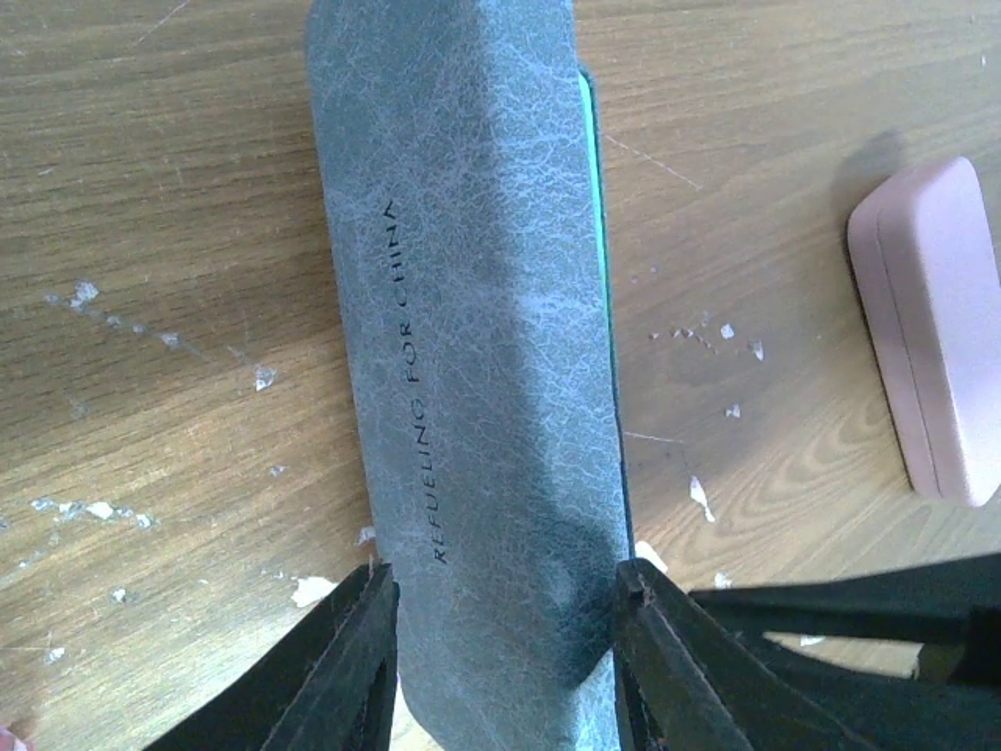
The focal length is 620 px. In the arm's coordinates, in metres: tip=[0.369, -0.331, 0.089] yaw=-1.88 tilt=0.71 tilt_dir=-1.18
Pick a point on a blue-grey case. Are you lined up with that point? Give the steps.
Blue-grey case: at (457, 140)
Going straight down, the gripper lands at: (503, 602)
Error right in the image: about -0.010 m
Error up in the image: about 0.067 m
Image right, in the arm's axes = (cos(yaw), sin(yaw)) = (cos(-1.88), sin(-1.88)) = (-0.304, -0.953)
Image up, in the arm's axes = (-sin(yaw), cos(yaw)) = (0.953, -0.304)
Move = error right * image right + error up * image up = -0.010 * (-0.304, -0.953) + 0.067 * (0.953, -0.304) = (0.067, -0.011) m
Goal = tip + move = (0.369, -0.331) + (0.067, -0.011) = (0.436, -0.342) m
Distance to move = sqrt(0.067^2 + (-0.011)^2) = 0.068 m
Lined up (within 0.02 m)? 0.068 >= 0.02, so no
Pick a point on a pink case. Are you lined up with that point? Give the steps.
Pink case: at (918, 233)
Going straight down, the gripper lands at: (503, 602)
Error right in the image: about 0.232 m
Error up in the image: about 0.091 m
Image right, in the arm's axes = (cos(yaw), sin(yaw)) = (cos(-1.88), sin(-1.88)) = (-0.304, -0.953)
Image up, in the arm's axes = (-sin(yaw), cos(yaw)) = (0.953, -0.304)
Move = error right * image right + error up * image up = 0.232 * (-0.304, -0.953) + 0.091 * (0.953, -0.304) = (0.016, -0.249) m
Goal = tip + move = (0.369, -0.331) + (0.016, -0.249) = (0.385, -0.580) m
Distance to move = sqrt(0.016^2 + (-0.249)^2) = 0.250 m
Lined up (within 0.02 m)? 0.250 >= 0.02, so no
